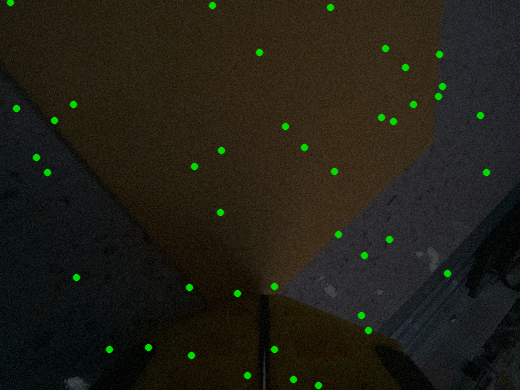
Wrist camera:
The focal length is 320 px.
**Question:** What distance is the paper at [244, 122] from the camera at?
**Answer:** 6.6 centimetres

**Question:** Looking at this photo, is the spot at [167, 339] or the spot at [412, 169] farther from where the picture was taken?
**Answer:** the spot at [412, 169]

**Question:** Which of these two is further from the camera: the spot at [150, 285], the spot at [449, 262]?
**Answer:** the spot at [449, 262]

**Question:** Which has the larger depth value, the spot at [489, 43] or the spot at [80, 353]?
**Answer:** the spot at [489, 43]

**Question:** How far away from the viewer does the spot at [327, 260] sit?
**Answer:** 11.1 centimetres

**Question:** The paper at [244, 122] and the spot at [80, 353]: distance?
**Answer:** 5.9 centimetres

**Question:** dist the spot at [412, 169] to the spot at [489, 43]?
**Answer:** 5.6 centimetres

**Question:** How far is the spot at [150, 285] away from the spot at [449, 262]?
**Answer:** 22.4 centimetres

